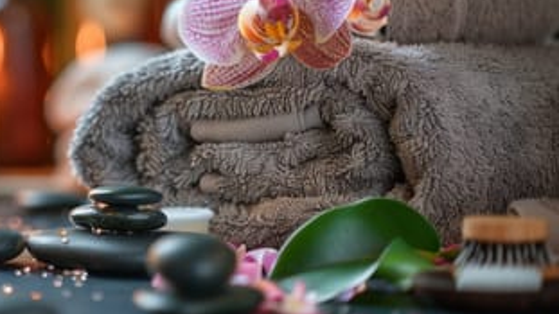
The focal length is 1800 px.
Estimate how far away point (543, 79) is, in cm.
79.3
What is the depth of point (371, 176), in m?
0.745
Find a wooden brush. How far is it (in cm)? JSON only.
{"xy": [502, 253], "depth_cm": 62.6}
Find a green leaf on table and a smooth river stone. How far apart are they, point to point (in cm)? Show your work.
Green leaf on table: at (356, 248), depth ≈ 67.6 cm
Smooth river stone: at (94, 250), depth ≈ 69.1 cm
Difference across the image ≈ 9.8 cm
Depth difference = 69.1 − 67.6 = 1.5 cm
Total distance = √(difference across the image² + depth difference²) = √(9.8² + 1.5²) = 9.9 cm
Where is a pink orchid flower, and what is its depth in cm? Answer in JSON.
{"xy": [272, 4], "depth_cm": 72.2}
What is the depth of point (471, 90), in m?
0.748
